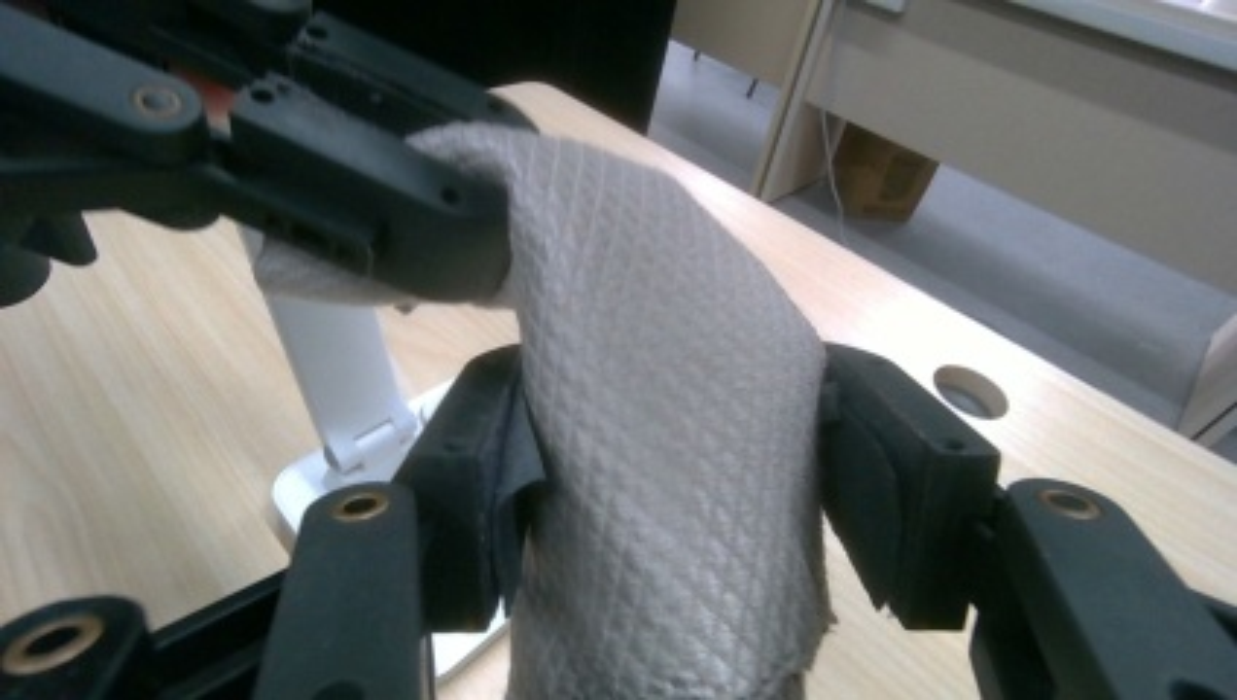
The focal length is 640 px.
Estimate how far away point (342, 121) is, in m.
0.086
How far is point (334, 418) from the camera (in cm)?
26.3
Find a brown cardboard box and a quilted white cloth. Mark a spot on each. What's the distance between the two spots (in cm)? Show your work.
Brown cardboard box: at (882, 173), depth ~ 181.6 cm
Quilted white cloth: at (672, 605), depth ~ 8.2 cm
Difference across the image ~ 92.8 cm
Depth difference = 181.6 - 8.2 = 173.4 cm
Distance = sqrt(difference across the image**2 + depth difference**2) = sqrt(92.8**2 + 173.4**2) = 196.7 cm
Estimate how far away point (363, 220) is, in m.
0.090
